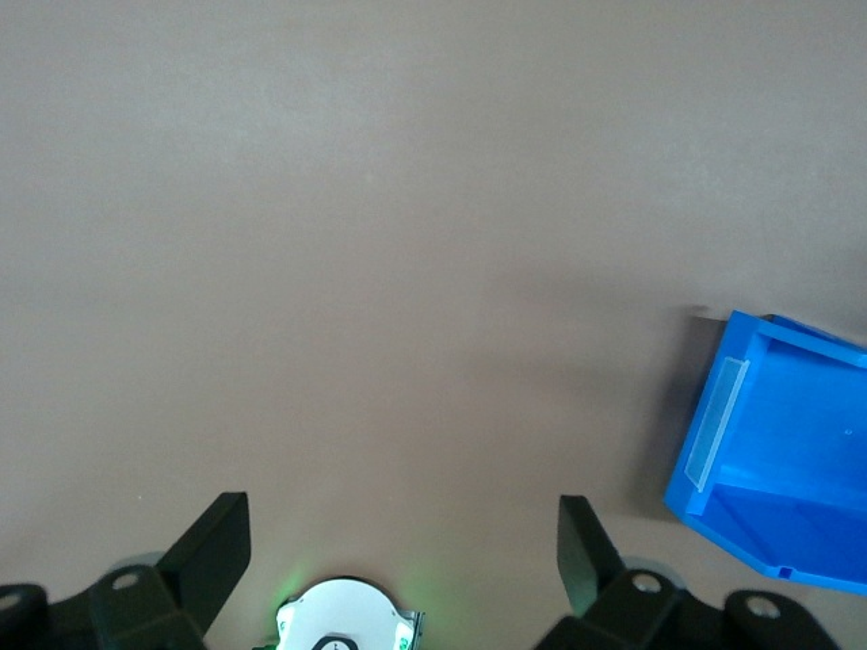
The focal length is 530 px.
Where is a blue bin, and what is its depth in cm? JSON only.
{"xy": [768, 481], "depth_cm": 64.5}
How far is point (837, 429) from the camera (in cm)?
62.5
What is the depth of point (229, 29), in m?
0.54
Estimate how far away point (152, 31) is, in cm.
54.1
